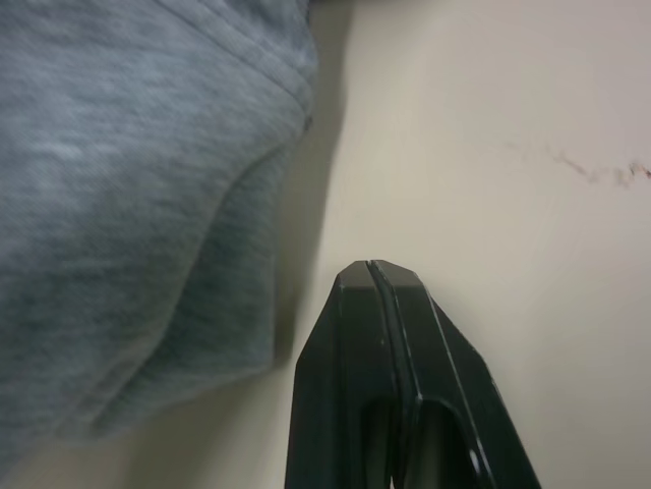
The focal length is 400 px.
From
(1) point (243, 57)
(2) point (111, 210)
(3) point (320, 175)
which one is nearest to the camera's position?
(2) point (111, 210)

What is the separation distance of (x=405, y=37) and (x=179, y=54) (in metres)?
0.084

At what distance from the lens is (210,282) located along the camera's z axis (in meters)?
0.077

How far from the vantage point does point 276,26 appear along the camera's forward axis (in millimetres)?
91

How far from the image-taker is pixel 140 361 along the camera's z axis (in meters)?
0.067

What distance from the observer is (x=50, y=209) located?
57 mm

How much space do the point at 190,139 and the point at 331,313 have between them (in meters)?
0.039

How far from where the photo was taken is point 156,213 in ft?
0.208

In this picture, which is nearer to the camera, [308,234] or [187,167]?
[187,167]

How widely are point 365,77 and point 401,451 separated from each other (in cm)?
11.0

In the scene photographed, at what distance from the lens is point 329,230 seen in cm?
11.4

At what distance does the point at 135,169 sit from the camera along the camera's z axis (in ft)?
0.206

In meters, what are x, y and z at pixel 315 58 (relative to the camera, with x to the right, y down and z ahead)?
(-0.002, -0.047, 0.100)

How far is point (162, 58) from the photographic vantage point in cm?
7.3

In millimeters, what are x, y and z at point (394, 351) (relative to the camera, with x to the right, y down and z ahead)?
(11, 17, 62)

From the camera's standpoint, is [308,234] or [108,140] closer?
[108,140]

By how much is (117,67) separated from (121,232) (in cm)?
3.1

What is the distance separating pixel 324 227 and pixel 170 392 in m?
0.059

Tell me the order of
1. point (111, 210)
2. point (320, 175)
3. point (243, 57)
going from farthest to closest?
point (320, 175), point (243, 57), point (111, 210)

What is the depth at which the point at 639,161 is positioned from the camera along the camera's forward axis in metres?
0.101

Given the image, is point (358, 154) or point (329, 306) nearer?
point (329, 306)

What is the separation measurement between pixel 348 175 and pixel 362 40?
50 mm

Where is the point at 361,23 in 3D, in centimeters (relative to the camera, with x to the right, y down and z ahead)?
(1.2, -7.5, 13.5)
